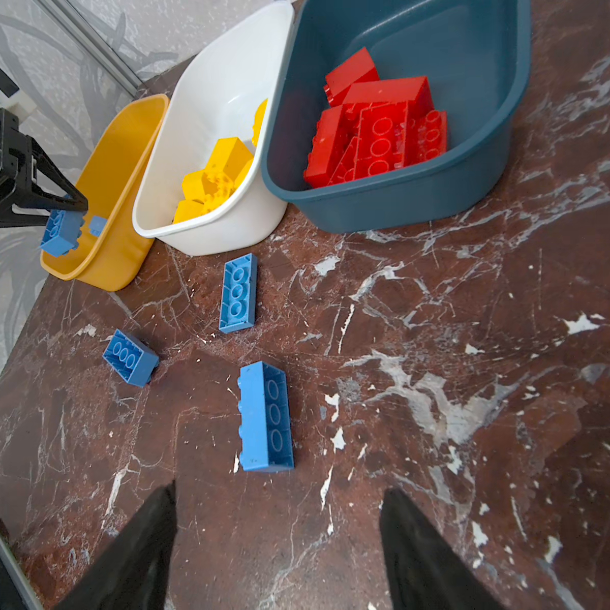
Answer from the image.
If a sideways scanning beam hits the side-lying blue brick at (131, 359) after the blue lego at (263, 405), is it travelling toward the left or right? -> left
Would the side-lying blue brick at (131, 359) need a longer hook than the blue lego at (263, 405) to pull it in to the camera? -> yes
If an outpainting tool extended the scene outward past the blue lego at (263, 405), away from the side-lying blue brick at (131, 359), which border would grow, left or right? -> right
